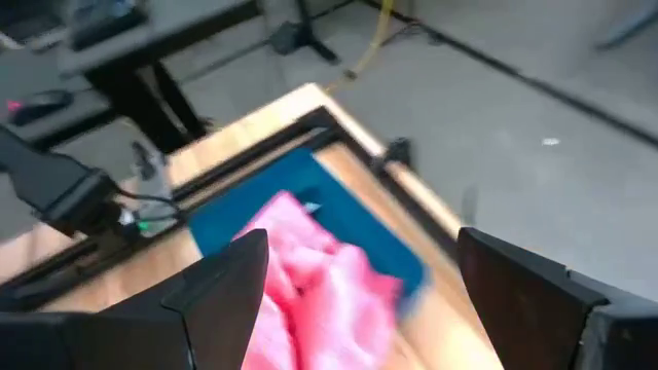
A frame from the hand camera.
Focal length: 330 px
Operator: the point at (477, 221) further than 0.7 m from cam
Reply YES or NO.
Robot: YES
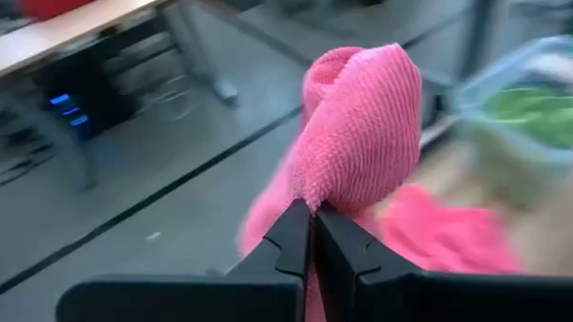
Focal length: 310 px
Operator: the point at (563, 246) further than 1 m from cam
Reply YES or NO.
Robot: NO
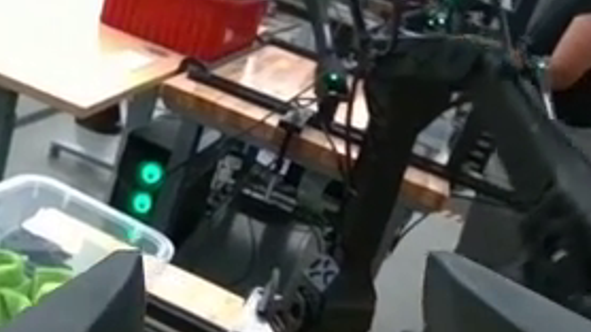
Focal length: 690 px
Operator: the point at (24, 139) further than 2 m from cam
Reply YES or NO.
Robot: YES
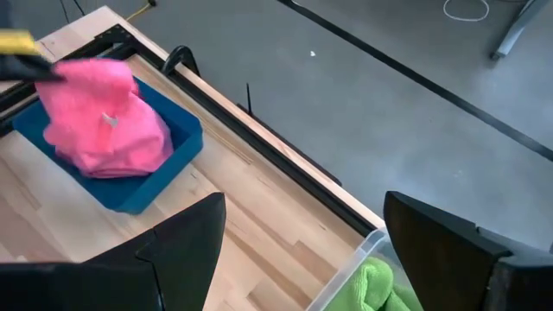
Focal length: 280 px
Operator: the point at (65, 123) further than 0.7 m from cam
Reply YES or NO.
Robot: NO
